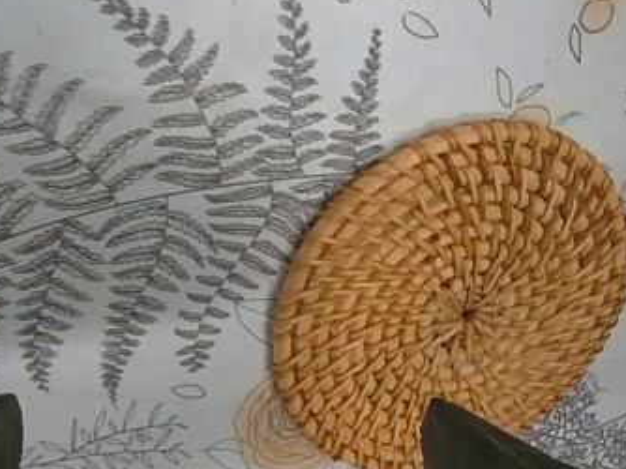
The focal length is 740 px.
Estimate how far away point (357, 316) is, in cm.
19.1
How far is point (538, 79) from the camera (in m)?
0.179
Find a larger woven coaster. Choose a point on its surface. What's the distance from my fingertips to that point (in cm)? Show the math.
Where the fingertips would meet: at (222, 416), depth ~ 14.9 cm
Larger woven coaster: at (462, 274), depth ~ 19.5 cm
Forward = object depth - fingertip depth = 19.5 - 14.9 = 4.6 cm
Right of the fingertips ~ 6.3 cm
Down from the fingertips ~ -3.2 cm
Total distance = sqrt(forward**2 + right**2 + down**2) = sqrt(4.6**2 + 6.3**2 + (-3.2)**2) = 8.4 cm
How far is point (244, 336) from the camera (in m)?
0.194
